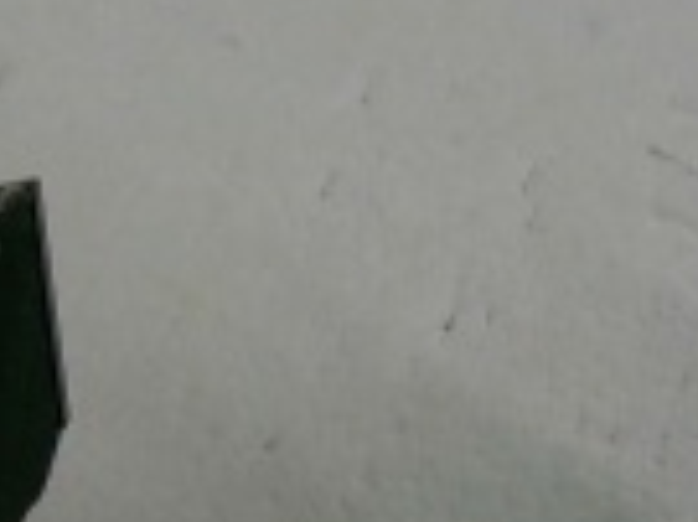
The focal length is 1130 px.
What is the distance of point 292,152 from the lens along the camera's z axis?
161mm

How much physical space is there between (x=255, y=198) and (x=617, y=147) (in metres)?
0.05

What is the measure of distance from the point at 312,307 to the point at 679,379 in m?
0.05

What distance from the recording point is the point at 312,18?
17.9cm

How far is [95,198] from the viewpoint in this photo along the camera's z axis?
15.6 cm

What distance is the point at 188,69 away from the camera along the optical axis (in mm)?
172

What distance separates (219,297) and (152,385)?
0.050 feet

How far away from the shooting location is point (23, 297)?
0.333 feet

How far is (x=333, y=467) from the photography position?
13.1 centimetres

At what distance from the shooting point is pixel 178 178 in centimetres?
15.9

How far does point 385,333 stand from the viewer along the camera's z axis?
14.2 centimetres

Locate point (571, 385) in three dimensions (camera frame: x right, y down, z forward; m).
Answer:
(0.027, 0.015, 0.137)

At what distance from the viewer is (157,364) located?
140 millimetres

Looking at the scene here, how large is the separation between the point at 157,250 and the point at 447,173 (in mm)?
42

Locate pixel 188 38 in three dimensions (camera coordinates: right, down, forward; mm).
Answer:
(-25, -34, 176)

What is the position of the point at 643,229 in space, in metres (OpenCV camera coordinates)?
(0.040, -0.004, 0.153)
